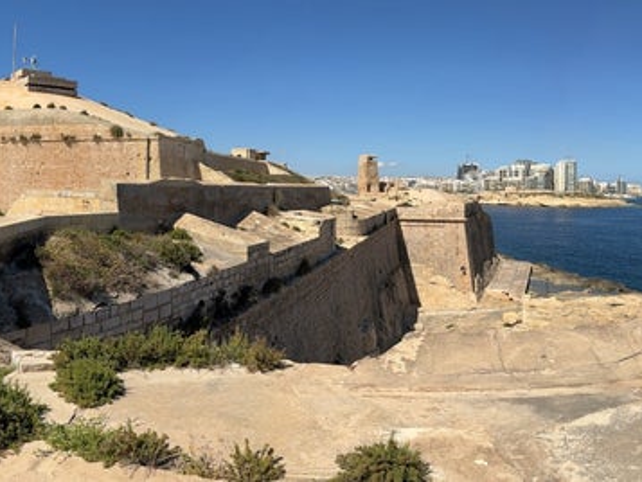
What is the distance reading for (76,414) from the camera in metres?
5.65

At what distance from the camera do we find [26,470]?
4667mm

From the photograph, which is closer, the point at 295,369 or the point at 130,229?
the point at 295,369

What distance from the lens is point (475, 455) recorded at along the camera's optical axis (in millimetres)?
4878

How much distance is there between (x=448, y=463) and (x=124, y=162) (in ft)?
49.2

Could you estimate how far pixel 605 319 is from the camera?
62.3 feet

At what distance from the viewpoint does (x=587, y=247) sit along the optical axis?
60.8 metres

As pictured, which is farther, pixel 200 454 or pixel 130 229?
pixel 130 229

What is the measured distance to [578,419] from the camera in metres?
5.53

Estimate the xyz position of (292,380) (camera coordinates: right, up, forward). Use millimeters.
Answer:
(-278, -1370, 6724)

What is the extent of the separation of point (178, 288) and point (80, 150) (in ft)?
28.9

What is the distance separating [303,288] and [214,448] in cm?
1070

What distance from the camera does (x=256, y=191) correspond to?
1909 cm

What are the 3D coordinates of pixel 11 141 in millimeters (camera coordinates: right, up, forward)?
(-8287, 2681, 18733)

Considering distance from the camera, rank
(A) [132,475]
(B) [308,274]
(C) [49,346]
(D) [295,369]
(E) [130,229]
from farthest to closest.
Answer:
(B) [308,274] → (E) [130,229] → (C) [49,346] → (D) [295,369] → (A) [132,475]

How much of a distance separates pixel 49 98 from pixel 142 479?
62.8 feet

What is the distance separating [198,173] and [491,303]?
1288 centimetres

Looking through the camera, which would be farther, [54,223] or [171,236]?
[171,236]

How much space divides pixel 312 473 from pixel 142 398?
209 centimetres

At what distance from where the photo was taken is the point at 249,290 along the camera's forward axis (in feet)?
43.5

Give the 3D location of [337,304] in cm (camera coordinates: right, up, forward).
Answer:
(45, -174, 1859)

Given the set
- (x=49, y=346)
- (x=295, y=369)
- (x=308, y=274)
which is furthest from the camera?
(x=308, y=274)

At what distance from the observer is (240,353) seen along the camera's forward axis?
738 cm
